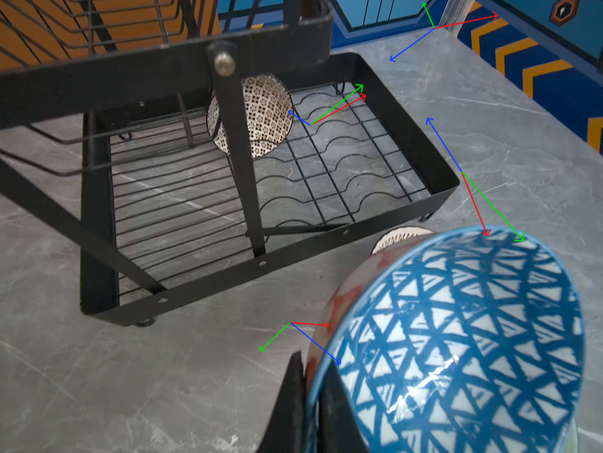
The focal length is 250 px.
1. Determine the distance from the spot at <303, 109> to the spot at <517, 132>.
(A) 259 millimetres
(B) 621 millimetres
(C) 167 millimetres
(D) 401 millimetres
D
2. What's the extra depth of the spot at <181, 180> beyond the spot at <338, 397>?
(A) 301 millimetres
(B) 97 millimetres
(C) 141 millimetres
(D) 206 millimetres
A
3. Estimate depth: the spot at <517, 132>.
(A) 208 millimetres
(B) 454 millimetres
B
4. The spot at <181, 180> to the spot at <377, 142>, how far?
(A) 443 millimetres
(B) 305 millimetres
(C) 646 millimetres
B
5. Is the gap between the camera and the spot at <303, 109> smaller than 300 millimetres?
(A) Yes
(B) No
B
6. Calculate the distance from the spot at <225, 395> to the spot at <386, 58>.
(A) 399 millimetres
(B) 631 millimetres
B
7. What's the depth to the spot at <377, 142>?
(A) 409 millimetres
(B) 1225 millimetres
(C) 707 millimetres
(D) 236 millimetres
A
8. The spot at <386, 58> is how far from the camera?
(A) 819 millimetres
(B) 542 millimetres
B
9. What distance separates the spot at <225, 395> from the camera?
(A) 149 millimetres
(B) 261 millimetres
B
